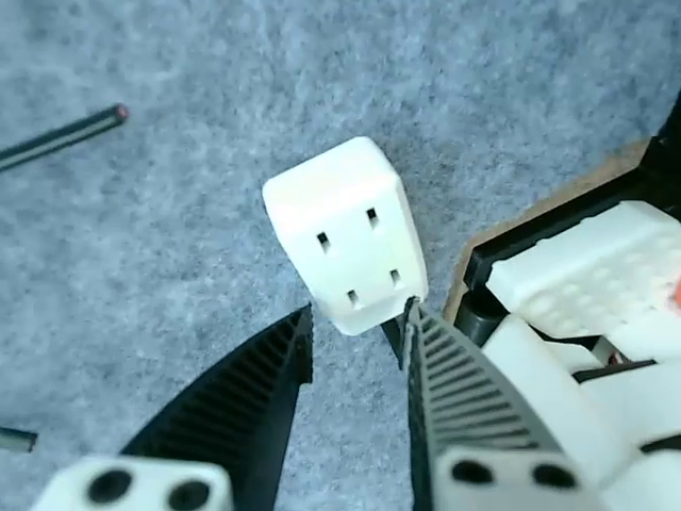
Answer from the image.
required jaw opening for the white outlet socket @ [343, 233]: 3.0 centimetres
